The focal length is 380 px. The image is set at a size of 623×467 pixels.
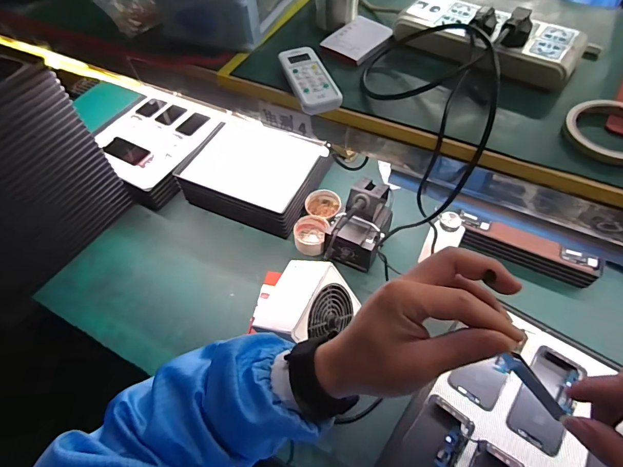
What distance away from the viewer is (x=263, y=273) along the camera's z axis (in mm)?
871

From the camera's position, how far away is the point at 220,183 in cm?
91.8

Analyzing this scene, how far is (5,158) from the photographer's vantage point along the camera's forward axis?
2.307ft

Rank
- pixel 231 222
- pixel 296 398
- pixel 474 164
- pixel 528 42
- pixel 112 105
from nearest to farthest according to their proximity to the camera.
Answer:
pixel 296 398, pixel 474 164, pixel 528 42, pixel 231 222, pixel 112 105

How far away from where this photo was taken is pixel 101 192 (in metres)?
0.904

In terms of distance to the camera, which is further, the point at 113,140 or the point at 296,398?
the point at 113,140

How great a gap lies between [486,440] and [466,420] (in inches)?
1.40

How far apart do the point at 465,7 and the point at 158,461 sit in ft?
2.095

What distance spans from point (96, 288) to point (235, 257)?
0.322 m

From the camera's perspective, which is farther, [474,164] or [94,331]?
[94,331]

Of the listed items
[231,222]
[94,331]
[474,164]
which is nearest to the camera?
[474,164]

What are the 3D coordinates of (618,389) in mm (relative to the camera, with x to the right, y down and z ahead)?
(190, 96, 233)

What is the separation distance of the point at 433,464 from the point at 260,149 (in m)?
0.806

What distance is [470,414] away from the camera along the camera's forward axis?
21.56 inches

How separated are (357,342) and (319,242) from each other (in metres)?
0.618

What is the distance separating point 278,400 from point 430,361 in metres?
0.119

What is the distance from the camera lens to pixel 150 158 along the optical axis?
102.3 centimetres

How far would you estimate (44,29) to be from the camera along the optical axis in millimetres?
666

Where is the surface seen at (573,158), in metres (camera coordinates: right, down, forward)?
(0.285, -0.081, 0.407)

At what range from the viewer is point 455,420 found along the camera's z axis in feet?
1.752

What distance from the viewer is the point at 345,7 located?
55.3cm

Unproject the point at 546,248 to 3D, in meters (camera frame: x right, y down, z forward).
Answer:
(0.515, 0.033, 0.823)
